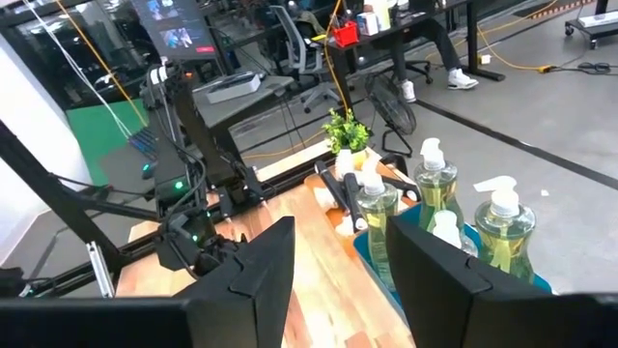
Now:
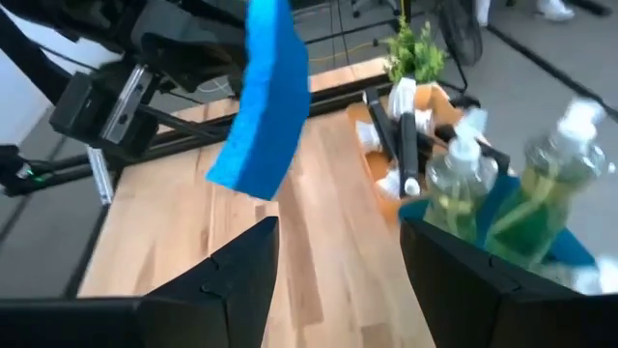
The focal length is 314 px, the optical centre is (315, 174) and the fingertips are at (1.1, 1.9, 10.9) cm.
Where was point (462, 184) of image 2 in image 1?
[376, 201]
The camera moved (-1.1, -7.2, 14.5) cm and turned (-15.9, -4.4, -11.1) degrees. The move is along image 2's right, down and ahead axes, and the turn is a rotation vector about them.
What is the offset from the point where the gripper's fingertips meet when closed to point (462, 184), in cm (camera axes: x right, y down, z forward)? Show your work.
In image 1: (376, 201)
Lens distortion: small
Corrected for the turn = (376, 201) rotated by (15.9, 4.4, 11.1) degrees = (404, 127)
Shift in x = 404 - 462 = -58 px
Pixels from centre = 404 - 315 = 89 px
Depth = (focal length · move right - pixels from centre · move ahead) / shift = (314 · (-1.1) - 89 · 14.5) / (-58) = (-345.4 - 1290.5) / (-58) = -1635.9 / (-58) = 28.2 cm
Right of the camera = (x - centre x) · depth / focal length = (462 - 315) · 28.2 / 314 = 13.2 cm
Down from the camera = (y - centre y) · depth / focal length = (184 - 174) · 28.2 / 314 = 0.9 cm
Offset = (right, down, depth) - fingertips = (13.2, 0.9, 28.2) - (1.1, 1.9, 10.9) = (12.1, -1.0, 17.3) cm
Between the fingers? no
